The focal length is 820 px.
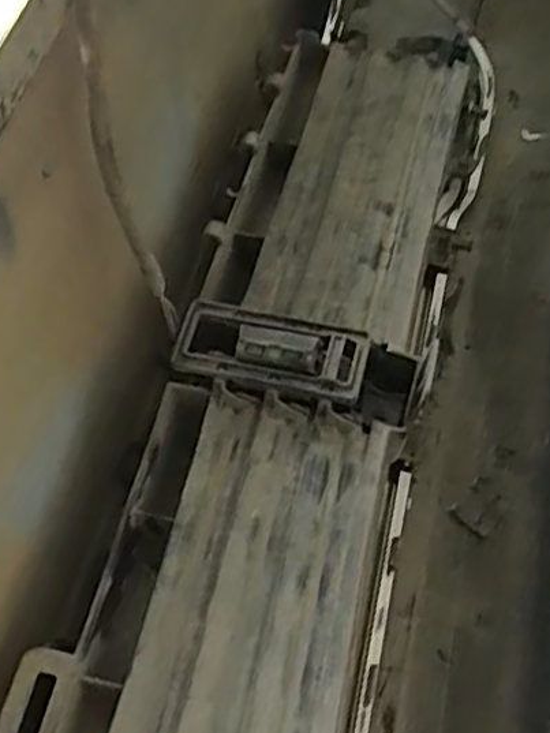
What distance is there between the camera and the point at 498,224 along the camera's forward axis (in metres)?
0.841

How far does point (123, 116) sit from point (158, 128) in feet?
0.098

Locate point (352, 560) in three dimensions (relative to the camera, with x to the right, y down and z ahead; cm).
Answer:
(4.4, 11.1, 47.0)

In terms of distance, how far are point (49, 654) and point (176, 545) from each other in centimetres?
9.1

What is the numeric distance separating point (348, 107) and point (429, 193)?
0.109 metres

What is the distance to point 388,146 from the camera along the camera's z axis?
0.639m

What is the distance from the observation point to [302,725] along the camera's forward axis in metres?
0.418

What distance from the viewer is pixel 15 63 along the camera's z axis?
0.397 m

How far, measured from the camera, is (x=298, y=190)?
62.6 cm

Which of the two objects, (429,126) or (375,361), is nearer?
(375,361)

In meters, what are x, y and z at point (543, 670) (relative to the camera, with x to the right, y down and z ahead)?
(0.194, 0.221, 0.607)

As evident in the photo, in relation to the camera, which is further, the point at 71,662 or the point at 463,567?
the point at 463,567

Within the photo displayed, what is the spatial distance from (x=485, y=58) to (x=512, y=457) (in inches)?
16.34

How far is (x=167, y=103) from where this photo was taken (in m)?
0.555

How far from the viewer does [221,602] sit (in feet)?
1.498

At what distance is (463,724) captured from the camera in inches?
23.59

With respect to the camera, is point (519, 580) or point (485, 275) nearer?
point (519, 580)

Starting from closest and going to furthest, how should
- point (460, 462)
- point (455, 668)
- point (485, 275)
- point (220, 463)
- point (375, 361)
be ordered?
1. point (220, 463)
2. point (375, 361)
3. point (455, 668)
4. point (460, 462)
5. point (485, 275)

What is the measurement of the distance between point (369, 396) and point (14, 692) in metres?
0.288

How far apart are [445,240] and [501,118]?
231 mm

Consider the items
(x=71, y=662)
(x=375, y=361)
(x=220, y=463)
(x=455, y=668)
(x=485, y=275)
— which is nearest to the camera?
(x=71, y=662)

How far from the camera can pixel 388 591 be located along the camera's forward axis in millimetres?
617

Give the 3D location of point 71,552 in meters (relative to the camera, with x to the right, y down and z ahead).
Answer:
(-0.135, 0.123, 0.533)
